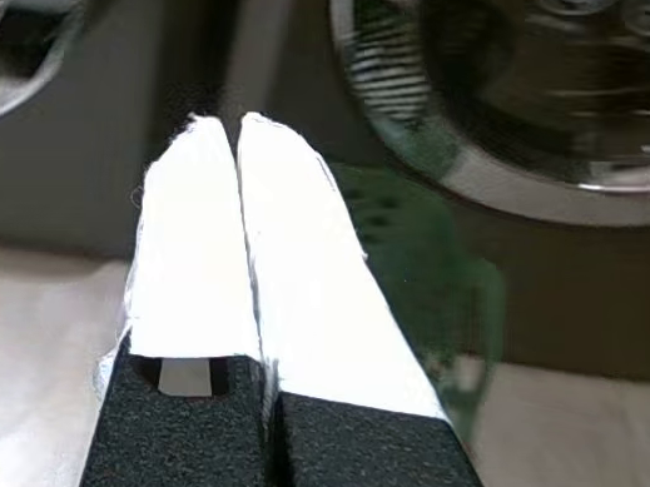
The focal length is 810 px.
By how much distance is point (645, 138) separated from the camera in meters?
0.836

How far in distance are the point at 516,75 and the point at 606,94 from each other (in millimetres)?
84

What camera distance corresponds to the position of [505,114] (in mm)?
820

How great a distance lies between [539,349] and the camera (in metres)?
1.125

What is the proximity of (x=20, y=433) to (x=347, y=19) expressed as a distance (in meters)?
0.591

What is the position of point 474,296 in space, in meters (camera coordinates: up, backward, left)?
(-0.046, -0.795, -0.132)

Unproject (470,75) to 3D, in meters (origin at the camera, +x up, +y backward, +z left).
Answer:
(0.157, -0.783, -0.131)

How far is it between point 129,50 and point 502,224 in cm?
43.2

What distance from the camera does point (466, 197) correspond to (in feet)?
2.886

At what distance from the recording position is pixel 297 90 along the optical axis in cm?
80.3

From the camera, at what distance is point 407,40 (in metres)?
0.745

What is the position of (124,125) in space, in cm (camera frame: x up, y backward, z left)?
(13.0, -87.4, 22.1)

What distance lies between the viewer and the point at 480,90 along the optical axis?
0.796 metres

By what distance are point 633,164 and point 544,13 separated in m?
0.205

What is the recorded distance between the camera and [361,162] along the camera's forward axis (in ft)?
2.828

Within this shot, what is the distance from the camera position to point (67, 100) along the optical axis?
837mm

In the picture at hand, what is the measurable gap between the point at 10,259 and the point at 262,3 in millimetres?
539

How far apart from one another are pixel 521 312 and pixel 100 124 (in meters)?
0.552
